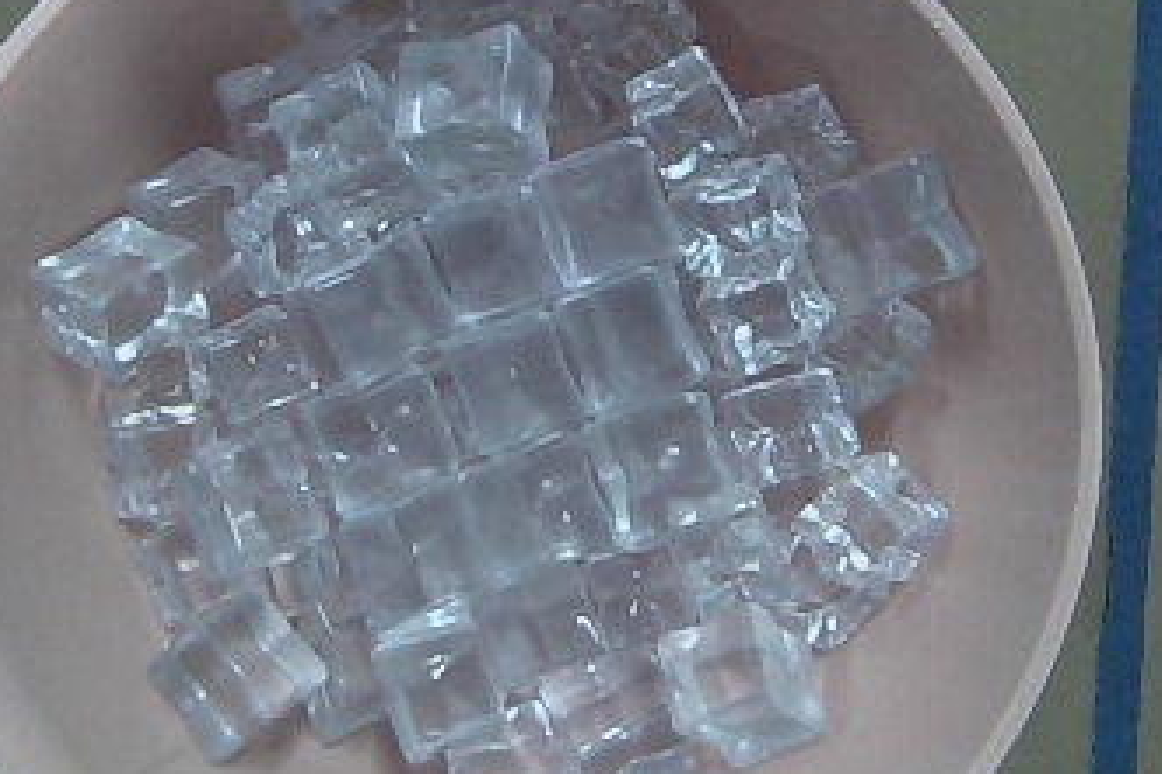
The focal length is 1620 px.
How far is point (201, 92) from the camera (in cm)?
32.2
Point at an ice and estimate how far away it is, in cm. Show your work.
Location: (239, 667)
Edge pixels: (182, 717), (289, 626)
Apparent size = √((289 − 182)² + (717 − 626)²) = 140 px
Physical size ≈ 2.6 cm
Depth = focal length × physical size / apparent size = 1620 × 2.6 / 140 = 30.1 cm
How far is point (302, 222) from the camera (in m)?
0.308
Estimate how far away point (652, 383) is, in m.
0.305
